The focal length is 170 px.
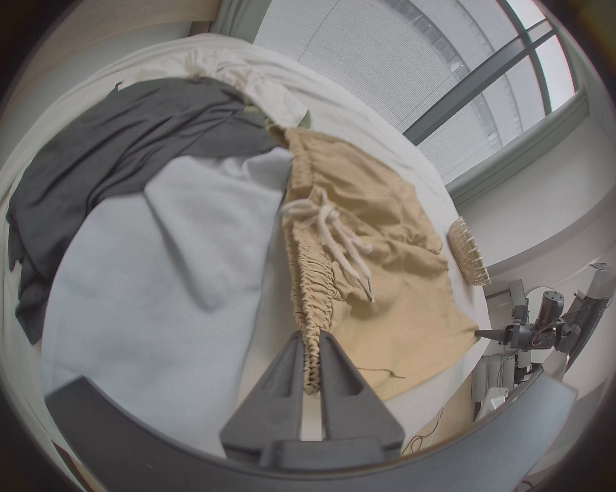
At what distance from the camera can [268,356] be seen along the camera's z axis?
0.123m

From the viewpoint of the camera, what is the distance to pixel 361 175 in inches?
9.61

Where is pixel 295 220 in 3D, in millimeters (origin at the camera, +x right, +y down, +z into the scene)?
(-11, -23, 143)

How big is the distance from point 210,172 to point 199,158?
2.2cm

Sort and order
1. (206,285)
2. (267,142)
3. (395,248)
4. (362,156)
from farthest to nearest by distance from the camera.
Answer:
(362,156) → (395,248) → (267,142) → (206,285)

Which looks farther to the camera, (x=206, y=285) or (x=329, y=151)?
(x=329, y=151)

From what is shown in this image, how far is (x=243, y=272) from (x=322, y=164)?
153 millimetres

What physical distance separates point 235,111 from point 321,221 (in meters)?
0.187

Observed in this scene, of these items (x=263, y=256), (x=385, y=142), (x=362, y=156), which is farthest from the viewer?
(x=385, y=142)

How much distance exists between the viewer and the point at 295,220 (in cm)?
14.3

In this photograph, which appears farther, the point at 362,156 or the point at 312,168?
the point at 362,156

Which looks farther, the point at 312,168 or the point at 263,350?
the point at 312,168

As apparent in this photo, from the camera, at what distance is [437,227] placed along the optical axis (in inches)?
18.10

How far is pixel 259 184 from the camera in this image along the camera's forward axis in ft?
0.557

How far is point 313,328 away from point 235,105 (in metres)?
0.258

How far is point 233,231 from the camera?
136 millimetres

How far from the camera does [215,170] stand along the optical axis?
138 mm

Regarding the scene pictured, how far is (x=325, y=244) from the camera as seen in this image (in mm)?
131

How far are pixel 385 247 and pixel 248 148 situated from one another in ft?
0.680

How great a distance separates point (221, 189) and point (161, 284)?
0.092 meters

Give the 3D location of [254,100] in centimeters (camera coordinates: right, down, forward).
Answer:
(-8.5, -23.2, 20.3)

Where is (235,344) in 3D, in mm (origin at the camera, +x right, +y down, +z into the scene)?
(-55, 75, 109)

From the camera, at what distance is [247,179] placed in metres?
0.162
